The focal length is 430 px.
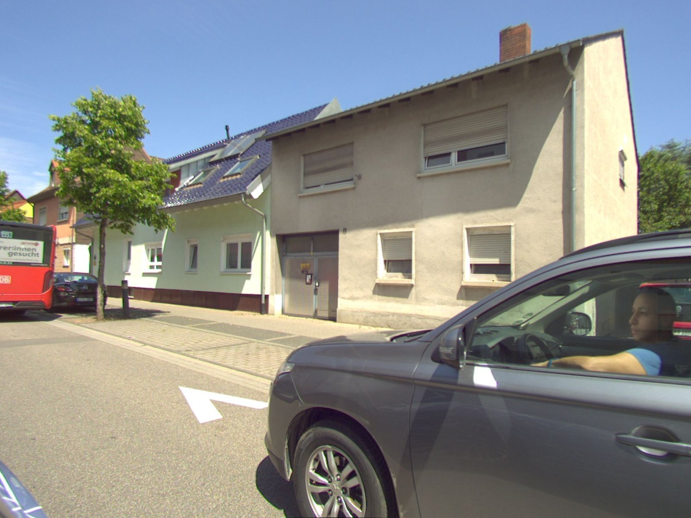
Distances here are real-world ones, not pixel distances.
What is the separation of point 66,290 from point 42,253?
313 cm

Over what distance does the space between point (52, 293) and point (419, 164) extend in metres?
11.0

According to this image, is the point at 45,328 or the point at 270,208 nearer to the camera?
the point at 45,328

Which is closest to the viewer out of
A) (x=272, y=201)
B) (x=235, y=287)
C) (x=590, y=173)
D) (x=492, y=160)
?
(x=590, y=173)

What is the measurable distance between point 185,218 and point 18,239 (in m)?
7.39

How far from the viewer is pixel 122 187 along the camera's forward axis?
12.0m

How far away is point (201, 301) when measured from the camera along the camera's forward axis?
17.7 metres

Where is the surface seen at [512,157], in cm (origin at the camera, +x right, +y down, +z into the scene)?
(372, -220, 962)

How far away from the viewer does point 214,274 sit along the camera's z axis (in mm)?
17047

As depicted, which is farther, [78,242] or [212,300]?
[78,242]

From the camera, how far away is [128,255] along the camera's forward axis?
23.0m

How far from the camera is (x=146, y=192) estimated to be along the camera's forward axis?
42.9 ft

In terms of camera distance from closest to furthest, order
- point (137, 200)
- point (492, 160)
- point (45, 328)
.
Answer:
point (492, 160) → point (45, 328) → point (137, 200)

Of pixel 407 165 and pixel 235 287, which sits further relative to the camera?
pixel 235 287

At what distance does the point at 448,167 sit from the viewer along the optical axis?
10789mm

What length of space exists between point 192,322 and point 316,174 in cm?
587

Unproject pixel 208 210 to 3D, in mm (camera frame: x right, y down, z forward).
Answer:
(-5565, -1938, 17454)

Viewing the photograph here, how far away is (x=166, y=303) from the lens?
19.6m

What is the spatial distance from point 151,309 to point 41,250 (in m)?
5.45

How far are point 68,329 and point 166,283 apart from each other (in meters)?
8.30

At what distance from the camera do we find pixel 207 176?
18.4m

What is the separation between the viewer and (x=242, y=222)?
15954mm

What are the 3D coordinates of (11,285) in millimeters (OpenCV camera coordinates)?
(-9083, 700, 11572)
